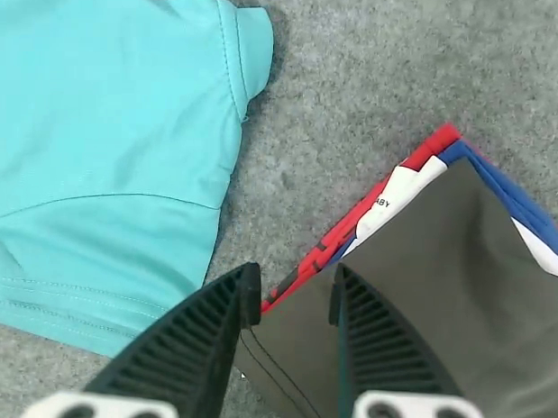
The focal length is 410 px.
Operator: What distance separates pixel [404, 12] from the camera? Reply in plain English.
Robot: Pixel [404, 12] sits 23.6 cm from the camera.
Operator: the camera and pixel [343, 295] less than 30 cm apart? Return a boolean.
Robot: True
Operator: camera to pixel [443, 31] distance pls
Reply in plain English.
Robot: In this image, the depth of pixel [443, 31] is roughly 24.0 cm.
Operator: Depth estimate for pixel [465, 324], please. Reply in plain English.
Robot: From where the picture was taken, pixel [465, 324] is about 20.9 cm away.
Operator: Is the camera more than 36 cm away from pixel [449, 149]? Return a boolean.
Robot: False
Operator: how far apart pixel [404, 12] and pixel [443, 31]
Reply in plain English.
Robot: The direct distance between pixel [404, 12] and pixel [443, 31] works out to 2.6 cm.
